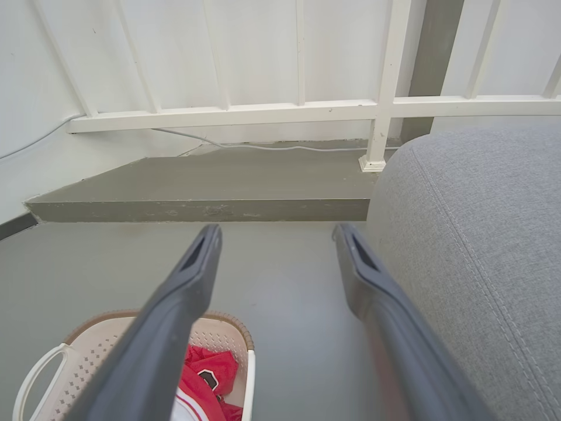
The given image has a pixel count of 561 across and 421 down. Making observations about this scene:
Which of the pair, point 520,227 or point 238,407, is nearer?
point 520,227

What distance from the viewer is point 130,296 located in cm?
61.4

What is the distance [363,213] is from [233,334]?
17.92 inches

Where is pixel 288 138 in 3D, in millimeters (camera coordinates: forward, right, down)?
(978, 27, -244)

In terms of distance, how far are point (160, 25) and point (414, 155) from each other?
79.4cm

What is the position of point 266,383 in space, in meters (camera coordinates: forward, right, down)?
(0.466, -0.022, 0.284)

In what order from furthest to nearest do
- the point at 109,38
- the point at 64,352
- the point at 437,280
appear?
1. the point at 109,38
2. the point at 64,352
3. the point at 437,280

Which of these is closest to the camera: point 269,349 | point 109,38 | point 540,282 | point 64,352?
point 540,282

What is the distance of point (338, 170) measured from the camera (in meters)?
0.811

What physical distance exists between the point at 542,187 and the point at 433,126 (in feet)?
2.356

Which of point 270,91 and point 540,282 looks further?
point 270,91

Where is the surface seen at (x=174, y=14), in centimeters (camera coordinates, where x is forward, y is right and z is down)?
(76.9, -29.4, -54.5)

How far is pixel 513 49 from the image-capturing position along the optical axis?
0.644 m

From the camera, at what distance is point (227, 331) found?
0.426 metres

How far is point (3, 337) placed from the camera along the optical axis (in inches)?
21.56

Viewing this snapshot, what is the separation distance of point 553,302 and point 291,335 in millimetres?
406

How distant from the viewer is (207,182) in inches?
31.96

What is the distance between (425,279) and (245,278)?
419 millimetres

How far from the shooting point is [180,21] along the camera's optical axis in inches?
30.68

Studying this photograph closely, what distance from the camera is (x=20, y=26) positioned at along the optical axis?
0.610 metres

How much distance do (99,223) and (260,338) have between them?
602mm

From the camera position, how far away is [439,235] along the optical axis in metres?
0.292

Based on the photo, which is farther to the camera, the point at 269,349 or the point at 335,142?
the point at 335,142
